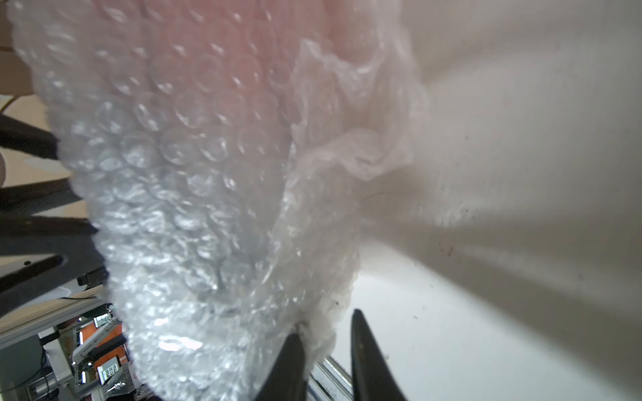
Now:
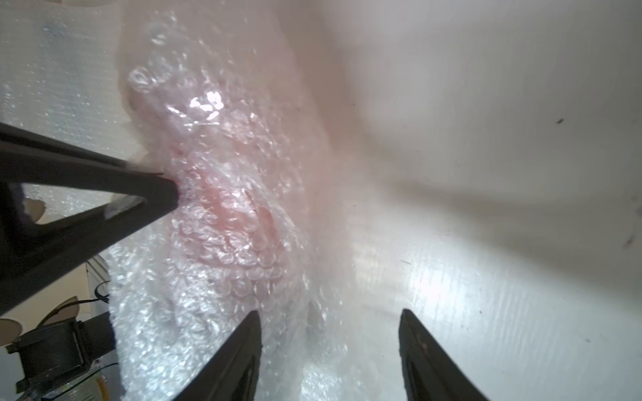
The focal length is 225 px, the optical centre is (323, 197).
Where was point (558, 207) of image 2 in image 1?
out of view
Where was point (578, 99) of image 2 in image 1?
out of view
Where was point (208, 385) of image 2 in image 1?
on the gripper
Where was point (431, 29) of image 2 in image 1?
out of view
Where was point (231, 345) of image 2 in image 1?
on the gripper
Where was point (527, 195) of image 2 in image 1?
out of view
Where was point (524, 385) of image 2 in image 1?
out of view
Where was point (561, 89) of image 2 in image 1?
out of view
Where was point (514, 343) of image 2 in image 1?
out of view
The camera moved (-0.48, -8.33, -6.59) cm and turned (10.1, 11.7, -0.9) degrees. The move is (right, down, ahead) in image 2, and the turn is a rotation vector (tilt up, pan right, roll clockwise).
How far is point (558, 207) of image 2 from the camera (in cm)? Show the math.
In image 1: out of view, so can't triangulate
Depth ≈ 10.4 cm
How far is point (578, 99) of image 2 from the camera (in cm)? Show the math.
In image 1: out of view, so can't triangulate
Depth ≈ 9.6 cm
